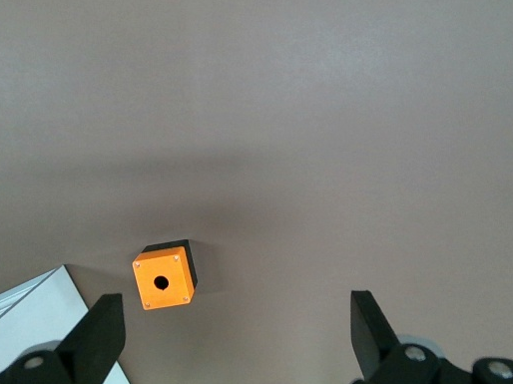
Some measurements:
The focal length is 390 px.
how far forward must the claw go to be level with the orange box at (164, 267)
381 millimeters

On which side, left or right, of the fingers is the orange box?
Left

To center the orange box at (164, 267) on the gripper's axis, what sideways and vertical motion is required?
128 millimeters left, then 146 millimeters down

